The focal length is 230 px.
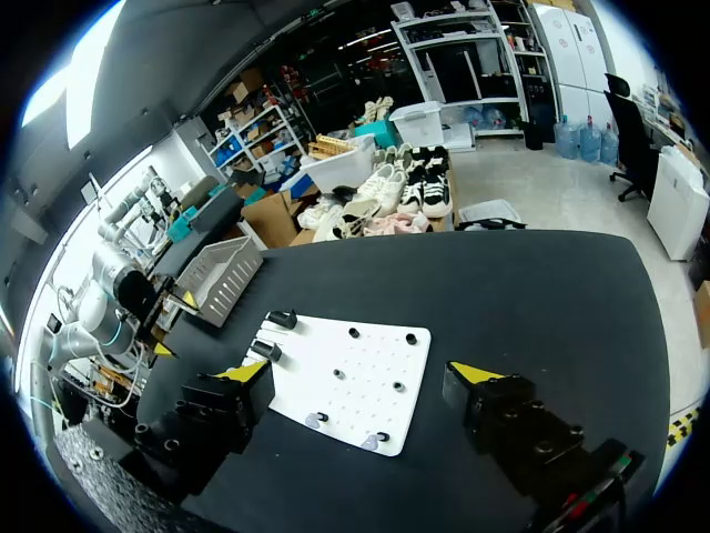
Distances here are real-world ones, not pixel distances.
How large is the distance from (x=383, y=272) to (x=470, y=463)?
12.05 inches

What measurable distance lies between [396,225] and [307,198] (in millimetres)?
1524

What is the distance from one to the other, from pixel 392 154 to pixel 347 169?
261 millimetres

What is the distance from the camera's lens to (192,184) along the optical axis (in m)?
3.476

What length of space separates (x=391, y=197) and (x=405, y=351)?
779 millimetres

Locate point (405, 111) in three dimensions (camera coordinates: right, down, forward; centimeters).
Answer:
(28.5, -104.3, 117.0)

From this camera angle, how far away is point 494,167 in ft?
6.041

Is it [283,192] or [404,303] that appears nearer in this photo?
[404,303]

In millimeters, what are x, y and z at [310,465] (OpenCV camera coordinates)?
(-61, 230, 215)

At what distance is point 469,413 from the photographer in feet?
0.233

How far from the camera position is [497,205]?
4.544 ft

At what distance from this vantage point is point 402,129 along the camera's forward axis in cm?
113.1

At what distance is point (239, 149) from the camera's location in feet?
11.234

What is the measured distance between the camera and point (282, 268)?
1.723ft

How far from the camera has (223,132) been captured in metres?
3.193

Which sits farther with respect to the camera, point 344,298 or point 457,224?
point 457,224

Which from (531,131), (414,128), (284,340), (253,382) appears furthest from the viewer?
(531,131)

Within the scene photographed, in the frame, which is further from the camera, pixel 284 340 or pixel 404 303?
pixel 284 340

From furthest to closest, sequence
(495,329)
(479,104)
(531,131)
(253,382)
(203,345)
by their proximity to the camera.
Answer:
(479,104) > (531,131) > (203,345) > (495,329) > (253,382)

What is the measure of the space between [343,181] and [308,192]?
3.097 feet

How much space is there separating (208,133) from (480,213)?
212.38 inches

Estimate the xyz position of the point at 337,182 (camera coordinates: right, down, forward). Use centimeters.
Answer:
(-12.5, -54.6, 124.7)

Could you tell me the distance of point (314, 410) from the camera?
0.853 ft
